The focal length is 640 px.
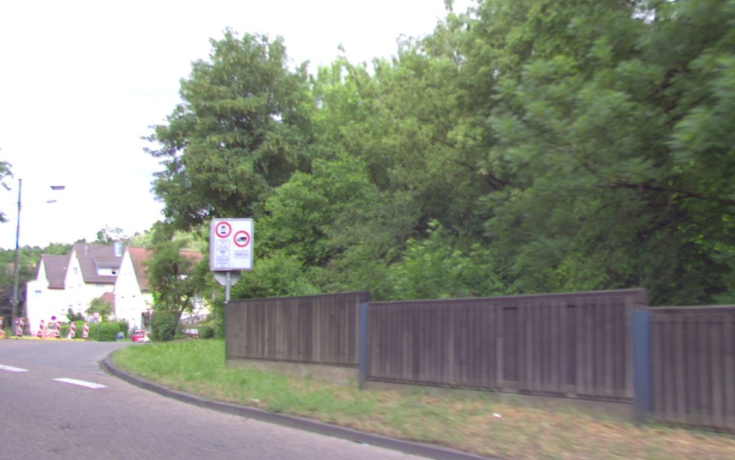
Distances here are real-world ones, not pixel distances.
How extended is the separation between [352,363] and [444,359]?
1.70 metres

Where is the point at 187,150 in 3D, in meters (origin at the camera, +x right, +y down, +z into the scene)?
(-8.30, -3.57, 31.26)

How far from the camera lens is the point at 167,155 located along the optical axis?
3379cm

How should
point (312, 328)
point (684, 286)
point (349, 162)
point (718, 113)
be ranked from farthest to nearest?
point (349, 162) > point (684, 286) > point (312, 328) > point (718, 113)

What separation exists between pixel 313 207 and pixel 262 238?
2.51 m

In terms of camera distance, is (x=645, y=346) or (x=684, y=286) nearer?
(x=645, y=346)

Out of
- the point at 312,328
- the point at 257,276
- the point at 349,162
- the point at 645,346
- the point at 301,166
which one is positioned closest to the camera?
the point at 645,346

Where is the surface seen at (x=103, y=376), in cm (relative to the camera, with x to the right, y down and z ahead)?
(-462, 254, 1177)

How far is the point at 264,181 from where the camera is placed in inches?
1199

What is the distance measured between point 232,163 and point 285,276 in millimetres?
8084

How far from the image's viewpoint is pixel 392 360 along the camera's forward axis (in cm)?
779

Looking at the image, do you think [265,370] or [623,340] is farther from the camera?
[265,370]

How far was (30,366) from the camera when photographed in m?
13.5

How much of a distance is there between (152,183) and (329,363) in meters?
24.8

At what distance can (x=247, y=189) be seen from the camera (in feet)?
96.7

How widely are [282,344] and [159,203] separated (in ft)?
87.7

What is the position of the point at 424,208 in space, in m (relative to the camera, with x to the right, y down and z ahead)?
(2.84, -1.00, 31.25)

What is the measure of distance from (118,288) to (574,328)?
83.6 m

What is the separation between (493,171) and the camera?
19.9m

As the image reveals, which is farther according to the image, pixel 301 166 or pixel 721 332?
pixel 301 166

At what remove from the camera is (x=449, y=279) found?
1674 cm

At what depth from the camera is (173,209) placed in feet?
115

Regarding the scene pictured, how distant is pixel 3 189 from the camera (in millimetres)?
38750
